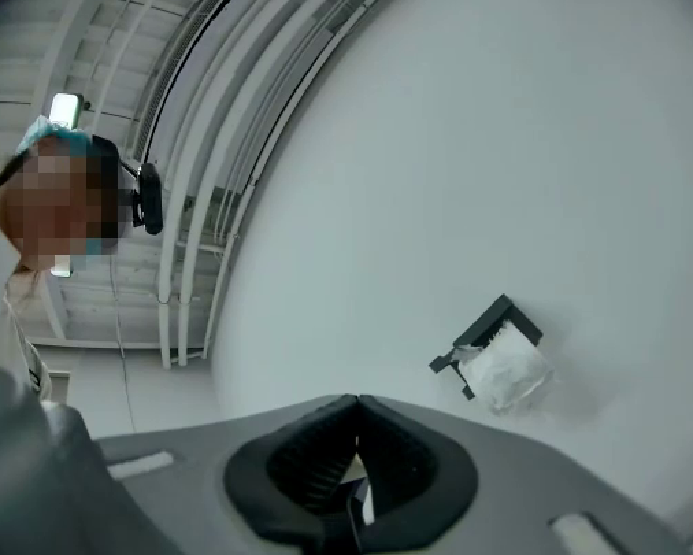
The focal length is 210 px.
depth order the point at x=538, y=239 vs the point at x=247, y=341 - farther - The point at x=247, y=341.
depth order the point at x=233, y=293 vs the point at x=514, y=152 - farther - The point at x=233, y=293.
depth order the point at x=427, y=244 vs the point at x=364, y=307 - farther - The point at x=364, y=307.
d(the point at x=364, y=307, the point at x=427, y=244) - 9.8 inches.
